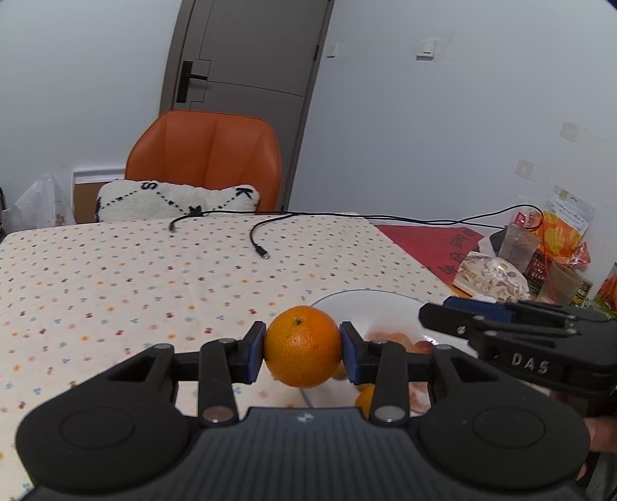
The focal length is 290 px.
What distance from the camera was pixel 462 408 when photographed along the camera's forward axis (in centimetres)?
5.5

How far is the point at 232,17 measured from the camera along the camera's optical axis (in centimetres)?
118.7

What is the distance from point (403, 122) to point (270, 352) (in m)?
1.19

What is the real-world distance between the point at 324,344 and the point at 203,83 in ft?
5.37

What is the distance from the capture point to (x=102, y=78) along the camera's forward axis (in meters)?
1.04

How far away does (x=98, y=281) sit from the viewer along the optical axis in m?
0.28

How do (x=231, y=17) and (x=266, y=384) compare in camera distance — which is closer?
(x=266, y=384)

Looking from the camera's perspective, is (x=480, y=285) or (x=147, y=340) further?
(x=480, y=285)

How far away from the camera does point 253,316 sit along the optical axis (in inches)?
11.72

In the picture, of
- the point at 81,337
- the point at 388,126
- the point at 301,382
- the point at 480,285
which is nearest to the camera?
the point at 301,382

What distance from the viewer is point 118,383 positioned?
0.199 feet

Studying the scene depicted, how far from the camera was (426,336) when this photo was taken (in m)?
0.29

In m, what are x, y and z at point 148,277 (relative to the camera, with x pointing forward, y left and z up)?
(0.308, 0.188, -0.031)

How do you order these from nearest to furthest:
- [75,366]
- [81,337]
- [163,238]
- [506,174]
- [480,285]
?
[75,366] → [81,337] → [163,238] → [480,285] → [506,174]

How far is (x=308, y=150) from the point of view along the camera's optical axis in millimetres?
1721

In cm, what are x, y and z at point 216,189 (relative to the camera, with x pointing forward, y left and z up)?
(85.3, 28.0, 18.6)

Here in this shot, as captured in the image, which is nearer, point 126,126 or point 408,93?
point 408,93

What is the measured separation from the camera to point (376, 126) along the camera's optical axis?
4.038ft

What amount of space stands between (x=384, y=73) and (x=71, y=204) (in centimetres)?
172.0

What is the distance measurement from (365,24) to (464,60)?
68.4 centimetres

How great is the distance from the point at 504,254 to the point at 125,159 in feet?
5.58

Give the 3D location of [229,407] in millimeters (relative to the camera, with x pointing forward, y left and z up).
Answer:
(62, 19, -38)

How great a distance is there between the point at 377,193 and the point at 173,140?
866 mm
